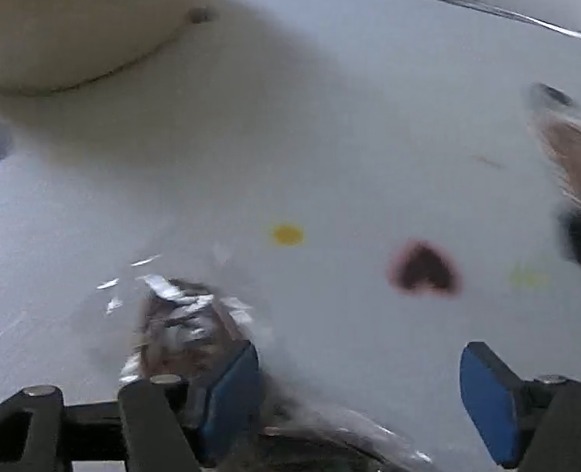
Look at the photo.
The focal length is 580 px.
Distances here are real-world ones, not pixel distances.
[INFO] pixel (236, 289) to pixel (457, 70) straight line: 23 cm
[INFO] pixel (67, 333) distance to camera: 20 cm
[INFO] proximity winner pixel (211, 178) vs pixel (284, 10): Pixel (211, 178)
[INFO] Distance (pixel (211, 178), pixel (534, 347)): 16 cm
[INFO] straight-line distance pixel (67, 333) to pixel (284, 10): 27 cm
